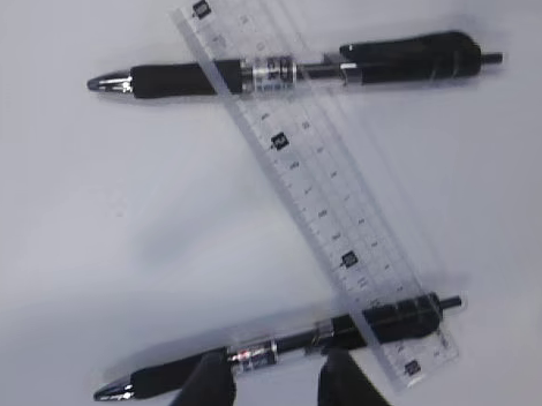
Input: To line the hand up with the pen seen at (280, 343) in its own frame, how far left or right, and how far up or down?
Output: The gripper should go 0.005 m right and 0.054 m down.
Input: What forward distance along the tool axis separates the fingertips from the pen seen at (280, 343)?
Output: 0.090 m from the fingertips.
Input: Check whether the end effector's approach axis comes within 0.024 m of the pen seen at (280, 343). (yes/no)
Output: no
